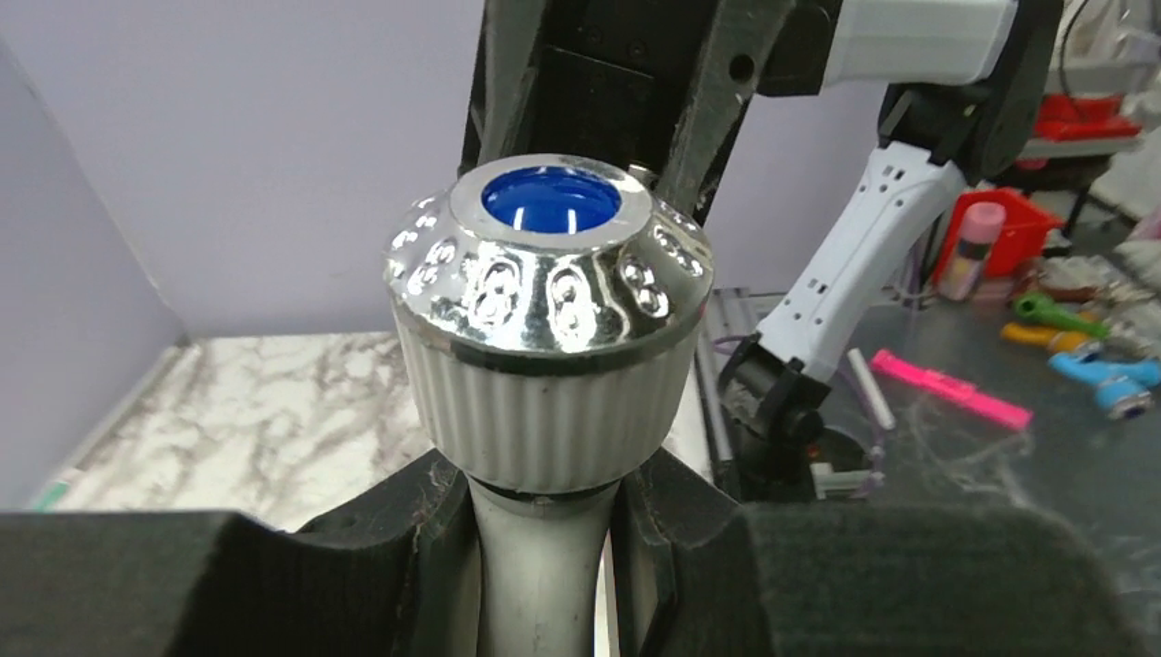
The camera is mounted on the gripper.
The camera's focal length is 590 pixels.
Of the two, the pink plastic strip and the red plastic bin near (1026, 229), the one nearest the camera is the pink plastic strip.
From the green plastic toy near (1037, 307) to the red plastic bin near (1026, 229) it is 14.7 cm.
